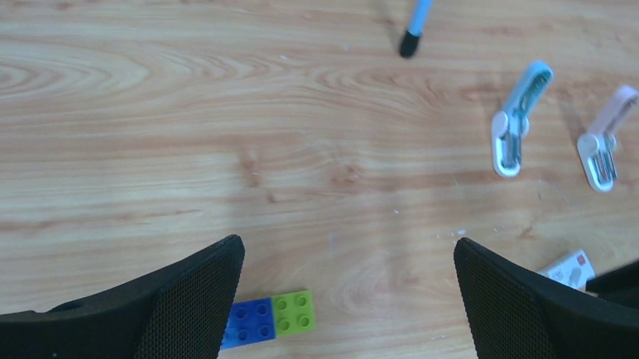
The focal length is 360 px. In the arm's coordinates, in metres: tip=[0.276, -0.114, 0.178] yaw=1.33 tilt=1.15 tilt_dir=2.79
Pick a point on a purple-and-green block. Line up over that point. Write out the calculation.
Purple-and-green block: at (269, 318)
Spot straight below the gripper: (301, 269)
Offset right in the image ≈ -0.025 m
Offset up in the image ≈ -0.039 m
Image right, in the arm's axes = (cos(yaw), sin(yaw)) = (cos(1.33), sin(1.33)) = (0.238, 0.971)
Image up, in the arm's axes = (-sin(yaw), cos(yaw)) = (-0.971, 0.238)
Move = offset right × image right + offset up × image up = -0.025 × (0.238, 0.971) + (-0.039) × (-0.971, 0.238) = (0.032, -0.034) m
Goal = tip + move = (0.276, -0.114) + (0.032, -0.034) = (0.308, -0.148) m
Distance to move = √(0.032² + (-0.034)²) = 0.047 m
Already lined up (within 0.02 m)? 0.047 ≥ 0.02, so no
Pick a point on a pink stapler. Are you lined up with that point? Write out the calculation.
Pink stapler: at (606, 139)
Spot straight below the gripper: (301, 269)
Offset right in the image ≈ 0.327 m
Offset up in the image ≈ 0.152 m
Image right, in the arm's axes = (cos(yaw), sin(yaw)) = (cos(1.33), sin(1.33)) = (0.238, 0.971)
Image up, in the arm's axes = (-sin(yaw), cos(yaw)) = (-0.971, 0.238)
Move = offset right × image right + offset up × image up = 0.327 × (0.238, 0.971) + 0.152 × (-0.971, 0.238) = (-0.070, 0.354) m
Goal = tip + move = (0.276, -0.114) + (-0.070, 0.354) = (0.206, 0.240) m
Distance to move = √((-0.070)² + 0.354²) = 0.361 m
Lined up (within 0.02 m)? 0.361 ≥ 0.02, so no
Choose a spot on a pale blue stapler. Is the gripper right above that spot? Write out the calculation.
Pale blue stapler: at (516, 121)
Spot straight below the gripper: (301, 269)
Offset right in the image ≈ 0.210 m
Offset up in the image ≈ 0.157 m
Image right, in the arm's axes = (cos(yaw), sin(yaw)) = (cos(1.33), sin(1.33)) = (0.238, 0.971)
Image up, in the arm's axes = (-sin(yaw), cos(yaw)) = (-0.971, 0.238)
Move = offset right × image right + offset up × image up = 0.210 × (0.238, 0.971) + 0.157 × (-0.971, 0.238) = (-0.102, 0.241) m
Goal = tip + move = (0.276, -0.114) + (-0.102, 0.241) = (0.174, 0.127) m
Distance to move = √((-0.102)² + 0.241²) = 0.262 m
Lined up (within 0.02 m)? 0.262 ≥ 0.02, so no
